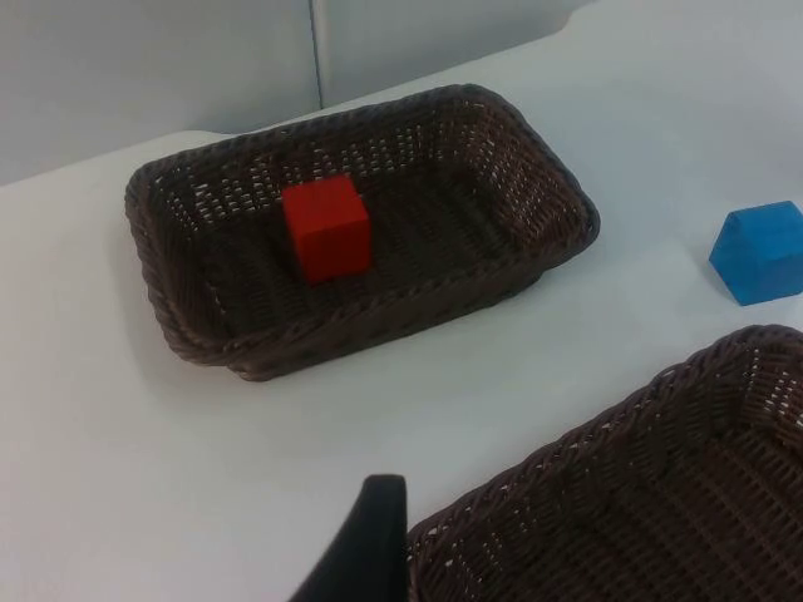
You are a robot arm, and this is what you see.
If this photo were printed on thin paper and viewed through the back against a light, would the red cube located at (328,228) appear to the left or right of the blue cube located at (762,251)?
right
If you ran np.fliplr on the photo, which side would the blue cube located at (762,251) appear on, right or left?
left
